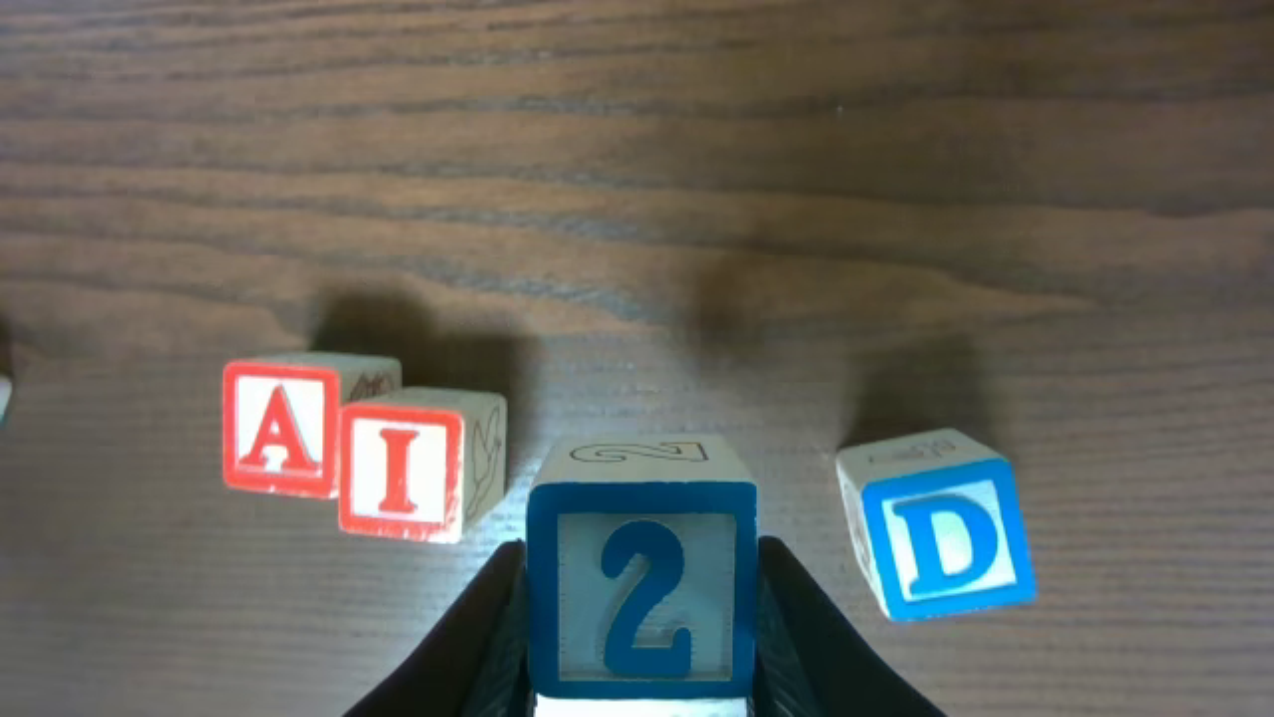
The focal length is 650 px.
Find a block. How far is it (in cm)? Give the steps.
Position in the image: (643, 498)
Endpoints: (528, 566), (755, 566)
Apparent size = 755 − 528 = 227 px
Real size ≈ 2.8 cm
Distance = focal length × real size / apparent size = 650 × 2.8 / 227 = 8.0 cm
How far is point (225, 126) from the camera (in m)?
0.177
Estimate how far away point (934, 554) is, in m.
0.129
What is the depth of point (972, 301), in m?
0.154
